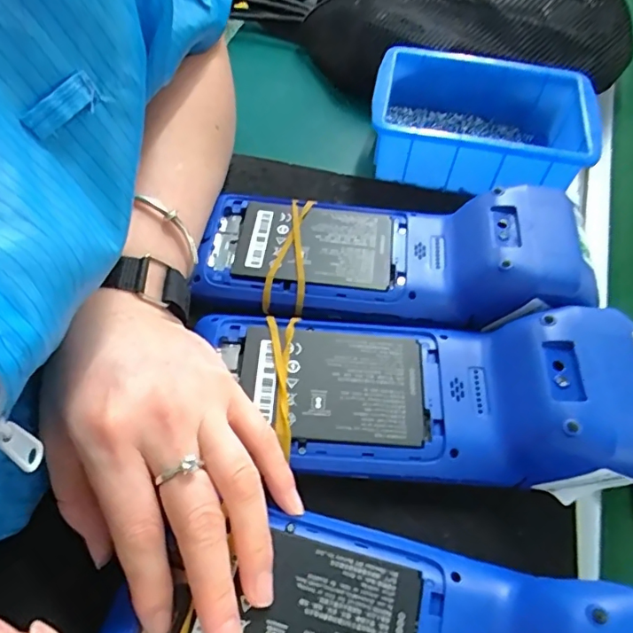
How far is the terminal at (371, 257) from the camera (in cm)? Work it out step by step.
Opposite edges: (192, 278), (590, 268)
Actual size ~ 22.6 cm
Size in pixels = sqrt((590 - 192)**2 + (278 - 268)**2) = 398 px
Focal length ~ 530 px
Distance = focal length * actual size / size in pixels = 530 * 22.6 / 398 = 30.1 cm
